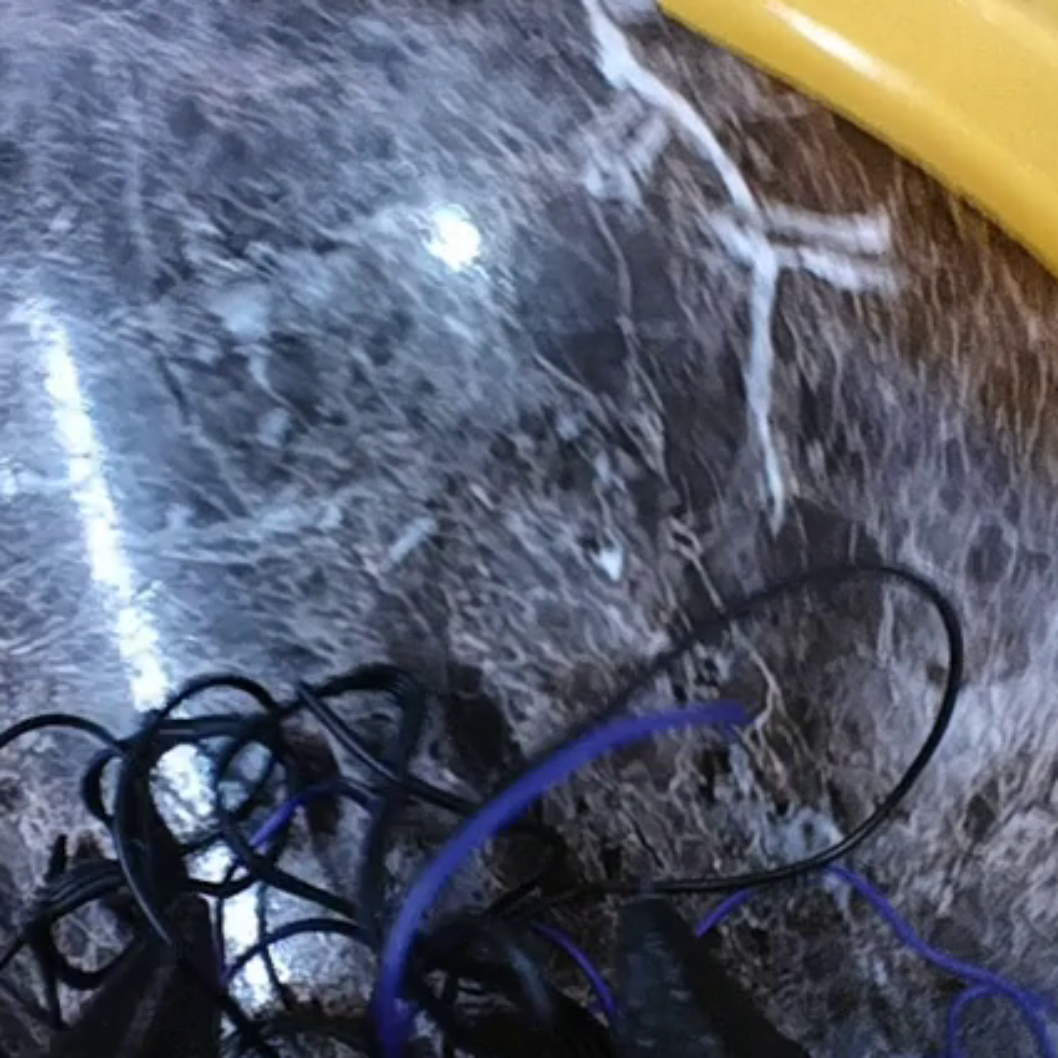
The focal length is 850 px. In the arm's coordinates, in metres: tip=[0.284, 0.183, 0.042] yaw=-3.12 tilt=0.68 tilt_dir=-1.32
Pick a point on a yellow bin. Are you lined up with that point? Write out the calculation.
Yellow bin: pixel (1039, 51)
Where the gripper would land if lowered vertically: (454, 882)
Gap right in the picture ≈ 0.089 m
Gap up in the picture ≈ 0.107 m
Picture right, in the arm's axes = (cos(yaw), sin(yaw)) = (cos(-3.12), sin(-3.12)) = (-1.000, -0.022)
Picture up, in the arm's axes = (-sin(yaw), cos(yaw)) = (0.022, -1.000)
Move = gap right × picture right + gap up × picture up = 0.089 × (-1.000, -0.022) + 0.107 × (0.022, -1.000) = (-0.087, -0.109) m
New position = tip + move = (0.284, 0.183) + (-0.087, -0.109) = (0.197, 0.074) m
Distance to move = √((-0.087)² + (-0.109)²) = 0.139 m
Lined up (within 0.02 m)? 0.139 ≥ 0.02, so no
